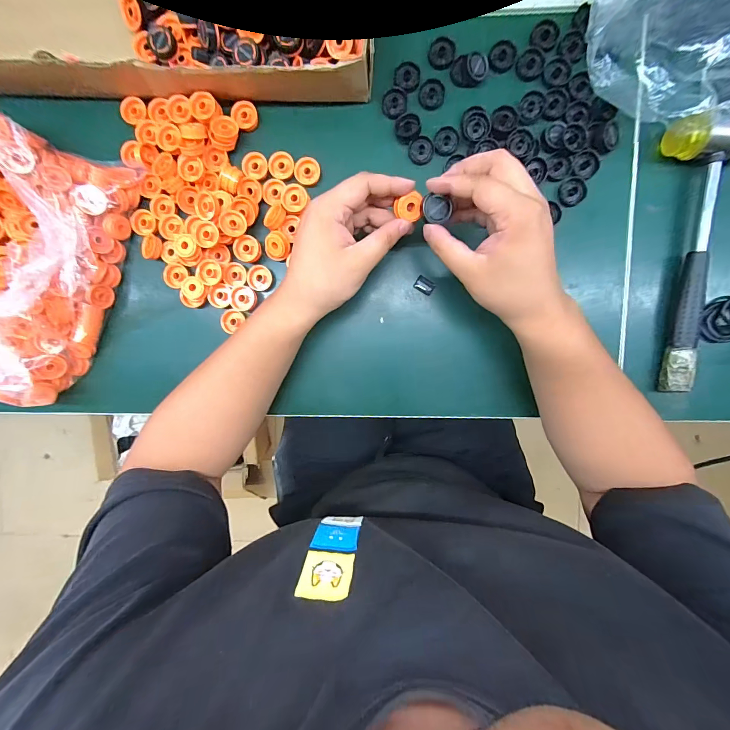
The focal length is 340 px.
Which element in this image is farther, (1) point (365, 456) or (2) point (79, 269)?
(1) point (365, 456)

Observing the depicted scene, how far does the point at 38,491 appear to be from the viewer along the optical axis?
130.9cm

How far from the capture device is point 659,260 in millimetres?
351

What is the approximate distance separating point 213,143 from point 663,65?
1.305ft

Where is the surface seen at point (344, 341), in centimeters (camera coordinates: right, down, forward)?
(-2.2, -2.5, 37.0)

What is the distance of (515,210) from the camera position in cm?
23.7

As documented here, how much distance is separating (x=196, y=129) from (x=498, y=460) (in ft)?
1.731

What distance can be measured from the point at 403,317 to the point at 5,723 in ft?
1.182

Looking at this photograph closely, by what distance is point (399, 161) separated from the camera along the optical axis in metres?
0.352

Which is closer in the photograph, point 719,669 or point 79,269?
point 719,669

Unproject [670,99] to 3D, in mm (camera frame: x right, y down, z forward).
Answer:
(257, -223, 290)

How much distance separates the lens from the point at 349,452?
544 mm

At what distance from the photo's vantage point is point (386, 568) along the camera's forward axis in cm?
25.3

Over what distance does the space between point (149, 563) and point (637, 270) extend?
497 millimetres

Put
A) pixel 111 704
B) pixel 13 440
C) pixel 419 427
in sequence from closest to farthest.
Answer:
pixel 111 704 → pixel 419 427 → pixel 13 440

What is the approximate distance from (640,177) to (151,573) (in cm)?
53.9

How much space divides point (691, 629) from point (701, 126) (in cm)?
39.2

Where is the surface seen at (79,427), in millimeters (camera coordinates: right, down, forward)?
(-1058, 232, 1279)

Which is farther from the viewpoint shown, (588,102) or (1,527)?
(1,527)

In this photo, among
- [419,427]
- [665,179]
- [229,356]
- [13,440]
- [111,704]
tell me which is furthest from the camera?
[13,440]

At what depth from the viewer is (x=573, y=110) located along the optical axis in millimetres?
333

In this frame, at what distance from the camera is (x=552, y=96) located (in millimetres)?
331

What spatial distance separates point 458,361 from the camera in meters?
0.373
